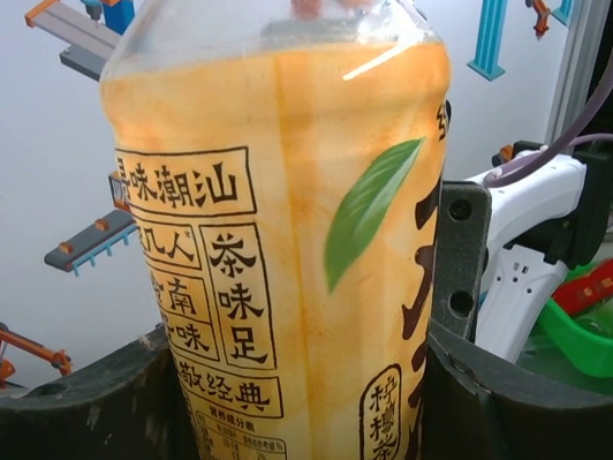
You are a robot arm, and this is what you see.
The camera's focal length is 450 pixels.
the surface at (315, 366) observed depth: 7 centimeters
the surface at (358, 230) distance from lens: 7 centimeters
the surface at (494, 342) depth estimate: 47 centimeters
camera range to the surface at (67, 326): 76 centimeters
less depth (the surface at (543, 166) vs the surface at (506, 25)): The surface at (543, 166)
